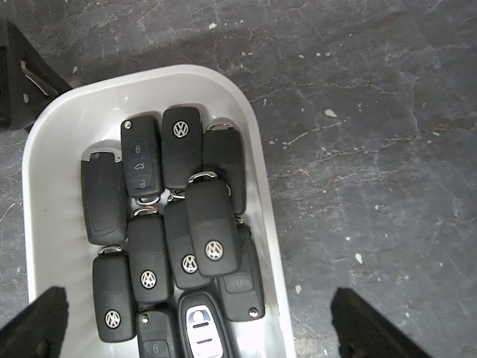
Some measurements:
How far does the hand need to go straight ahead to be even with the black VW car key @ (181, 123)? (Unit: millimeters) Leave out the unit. 142
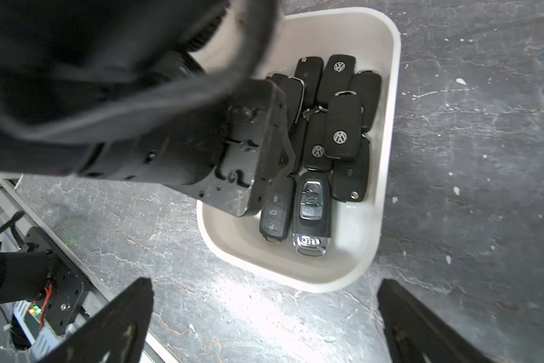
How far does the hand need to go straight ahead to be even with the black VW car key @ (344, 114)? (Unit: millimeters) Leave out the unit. 166
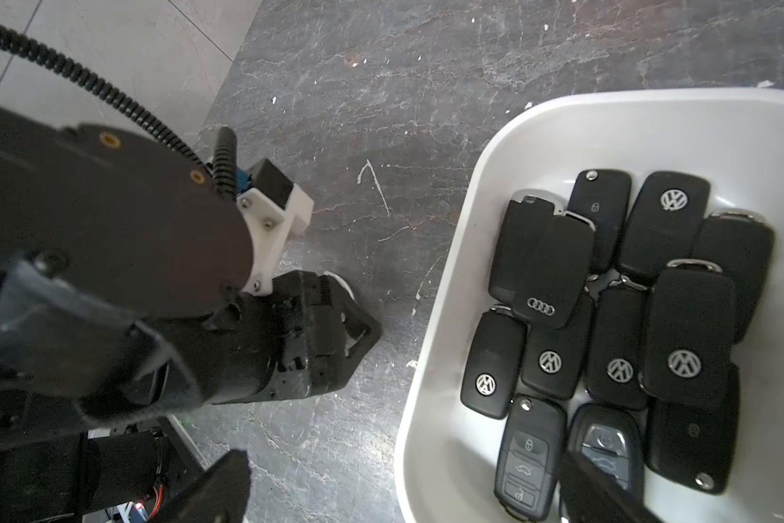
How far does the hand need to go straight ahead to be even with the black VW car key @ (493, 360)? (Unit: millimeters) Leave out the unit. 105
